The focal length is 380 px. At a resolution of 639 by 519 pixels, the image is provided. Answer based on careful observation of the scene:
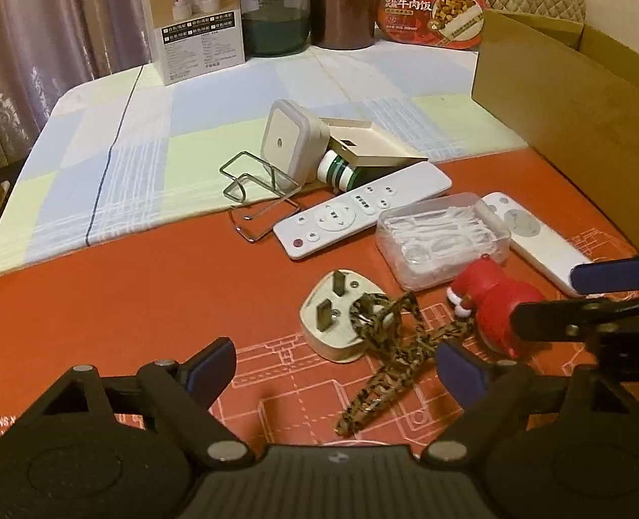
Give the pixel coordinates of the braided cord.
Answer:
(388, 365)

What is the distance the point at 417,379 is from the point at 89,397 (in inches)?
6.84

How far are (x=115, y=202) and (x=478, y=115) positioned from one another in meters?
0.411

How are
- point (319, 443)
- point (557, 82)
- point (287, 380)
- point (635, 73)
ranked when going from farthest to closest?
point (635, 73) → point (557, 82) → point (287, 380) → point (319, 443)

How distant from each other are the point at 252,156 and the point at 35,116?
4.743 ft

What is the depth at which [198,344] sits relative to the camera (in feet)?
0.735

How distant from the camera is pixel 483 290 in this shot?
0.670ft

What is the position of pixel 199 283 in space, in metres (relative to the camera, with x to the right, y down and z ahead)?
(-0.084, 0.017, 0.256)

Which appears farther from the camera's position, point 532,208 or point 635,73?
point 635,73

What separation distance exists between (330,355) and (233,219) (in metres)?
0.143

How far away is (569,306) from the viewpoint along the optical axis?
0.138 metres

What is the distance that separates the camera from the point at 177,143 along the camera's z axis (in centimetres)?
37.3

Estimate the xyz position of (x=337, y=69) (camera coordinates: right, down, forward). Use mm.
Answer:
(22, -270, 491)

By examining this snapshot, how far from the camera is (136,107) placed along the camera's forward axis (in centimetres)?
44.2

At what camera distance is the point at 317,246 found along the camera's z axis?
0.264 metres

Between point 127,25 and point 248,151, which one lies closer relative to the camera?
point 248,151

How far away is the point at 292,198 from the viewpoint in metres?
0.312

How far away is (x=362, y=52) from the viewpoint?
0.540 meters
